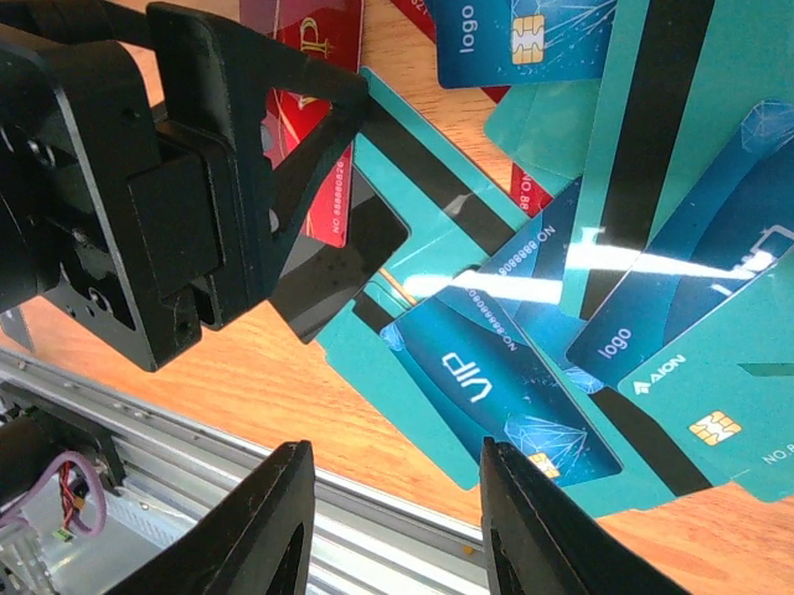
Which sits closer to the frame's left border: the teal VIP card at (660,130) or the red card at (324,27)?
The red card
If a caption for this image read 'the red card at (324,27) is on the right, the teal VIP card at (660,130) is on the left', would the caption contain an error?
Yes
